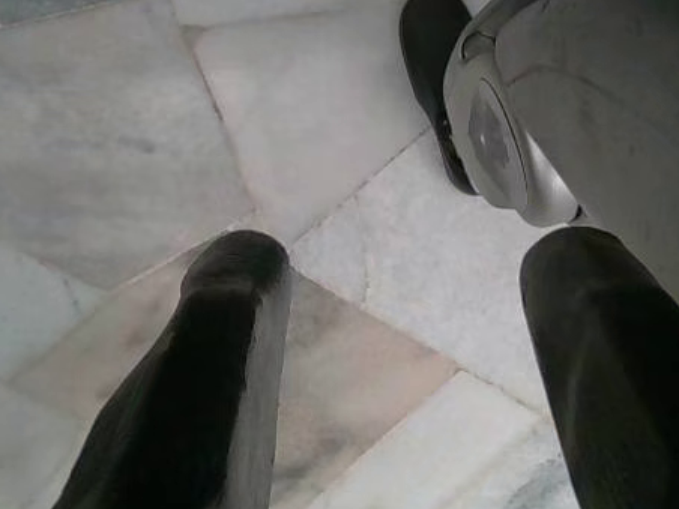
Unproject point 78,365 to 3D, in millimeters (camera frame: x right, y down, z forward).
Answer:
(-303, 129, 720)

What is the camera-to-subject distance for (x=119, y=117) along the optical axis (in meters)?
0.614

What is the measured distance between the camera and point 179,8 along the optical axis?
574 millimetres

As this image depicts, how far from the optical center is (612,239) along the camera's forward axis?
9.3 centimetres

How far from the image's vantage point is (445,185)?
0.598 m

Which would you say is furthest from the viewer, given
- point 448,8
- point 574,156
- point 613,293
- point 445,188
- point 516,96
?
point 445,188

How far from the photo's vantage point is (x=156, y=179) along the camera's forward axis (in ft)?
2.072

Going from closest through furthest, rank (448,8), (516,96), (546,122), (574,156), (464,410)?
1. (574,156)
2. (546,122)
3. (516,96)
4. (448,8)
5. (464,410)

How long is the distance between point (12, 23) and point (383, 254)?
433mm

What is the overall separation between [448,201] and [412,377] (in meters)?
0.204

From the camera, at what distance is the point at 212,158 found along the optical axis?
24.33 inches

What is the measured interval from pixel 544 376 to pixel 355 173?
20.60 inches

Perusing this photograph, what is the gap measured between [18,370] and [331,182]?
442 mm

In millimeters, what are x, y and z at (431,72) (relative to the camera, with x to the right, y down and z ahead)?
(81, -159, 520)

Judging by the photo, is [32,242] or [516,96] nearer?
[516,96]

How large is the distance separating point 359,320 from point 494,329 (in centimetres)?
14.5

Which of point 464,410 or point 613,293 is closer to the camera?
point 613,293

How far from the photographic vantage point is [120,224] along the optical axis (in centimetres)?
65.3

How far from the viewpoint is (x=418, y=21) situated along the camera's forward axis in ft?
1.726

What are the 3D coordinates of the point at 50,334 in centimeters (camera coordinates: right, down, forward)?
(-33.0, 9.1, 70.8)

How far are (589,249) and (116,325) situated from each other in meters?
0.676

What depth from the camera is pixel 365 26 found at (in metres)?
0.563

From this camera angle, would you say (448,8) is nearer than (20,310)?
Yes
